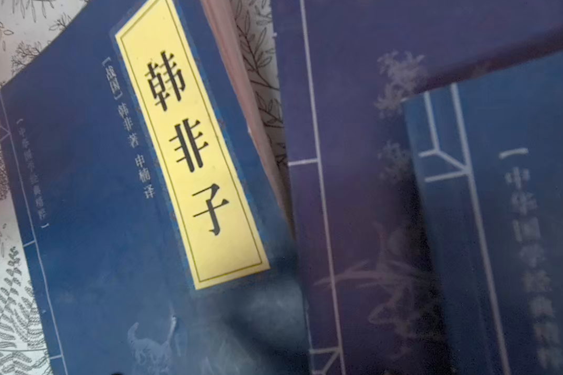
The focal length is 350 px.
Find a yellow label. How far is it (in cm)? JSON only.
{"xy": [220, 236], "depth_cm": 11.5}
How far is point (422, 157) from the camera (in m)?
0.08
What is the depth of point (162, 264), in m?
0.13
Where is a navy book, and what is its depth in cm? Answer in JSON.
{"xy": [157, 238], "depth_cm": 12.6}
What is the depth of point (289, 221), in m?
0.10
